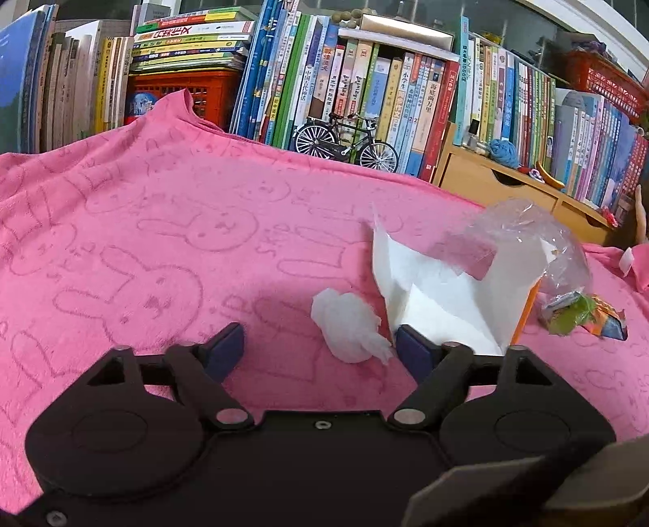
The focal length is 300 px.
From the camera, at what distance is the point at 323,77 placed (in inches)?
17.32

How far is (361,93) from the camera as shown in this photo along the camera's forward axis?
45.1cm

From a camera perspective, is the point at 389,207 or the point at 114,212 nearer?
the point at 114,212

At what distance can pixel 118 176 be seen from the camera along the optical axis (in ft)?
0.918

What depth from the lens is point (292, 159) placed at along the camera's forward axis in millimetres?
425

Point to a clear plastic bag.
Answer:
(527,239)

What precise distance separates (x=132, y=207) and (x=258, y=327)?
0.187m

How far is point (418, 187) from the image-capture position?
0.445 metres

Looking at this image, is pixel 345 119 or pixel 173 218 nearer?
pixel 173 218

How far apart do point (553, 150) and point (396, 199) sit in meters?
0.378

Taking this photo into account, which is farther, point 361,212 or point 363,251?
point 361,212

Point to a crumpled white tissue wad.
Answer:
(348, 326)

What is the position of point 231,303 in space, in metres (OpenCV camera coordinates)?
(-0.056, 0.029, 0.180)

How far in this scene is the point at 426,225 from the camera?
1.111 ft

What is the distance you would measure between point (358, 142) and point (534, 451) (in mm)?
497

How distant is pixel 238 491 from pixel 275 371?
11.1 centimetres

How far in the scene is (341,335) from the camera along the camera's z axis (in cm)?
16.2

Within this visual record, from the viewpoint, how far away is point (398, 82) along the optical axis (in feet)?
1.439

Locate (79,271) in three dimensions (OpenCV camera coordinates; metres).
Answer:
(-0.175, 0.011, 0.166)
